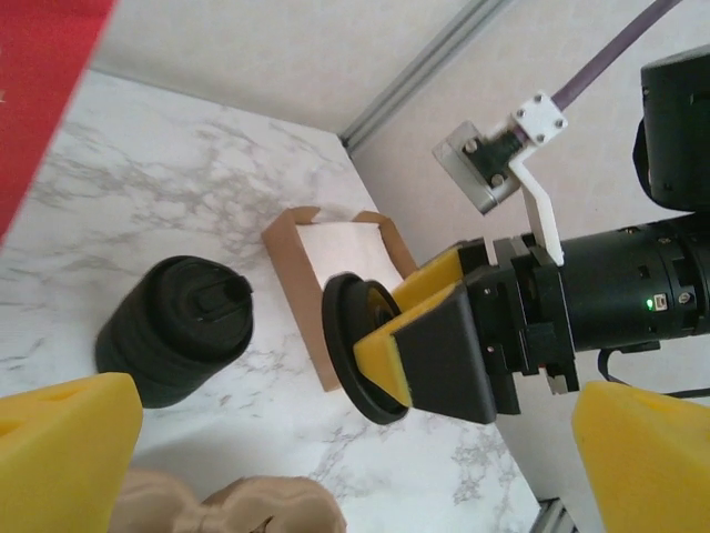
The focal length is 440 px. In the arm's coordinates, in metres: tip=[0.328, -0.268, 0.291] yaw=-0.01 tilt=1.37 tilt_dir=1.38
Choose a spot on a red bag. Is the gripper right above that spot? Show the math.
Red bag: at (48, 36)
Where the gripper would land: below the picture
Gap right in the picture ≈ -0.117 m
Gap up in the picture ≈ 0.144 m
Picture right, in the arm's axes = (cos(yaw), sin(yaw)) = (cos(-0.01), sin(-0.01)) = (1.000, -0.010)
Picture up, in the arm's axes = (-sin(yaw), cos(yaw)) = (0.010, 1.000)
Move = gap right · picture right + gap up · picture up = -0.117 · (1.000, -0.010) + 0.144 · (0.010, 1.000) = (-0.116, 0.145) m
Target = tip + move = (0.328, -0.268) + (-0.116, 0.145) = (0.212, -0.123) m
Length of the move = √((-0.116)² + 0.145²) = 0.186 m
Lined up (within 0.02 m)? 0.186 ≥ 0.02, so no
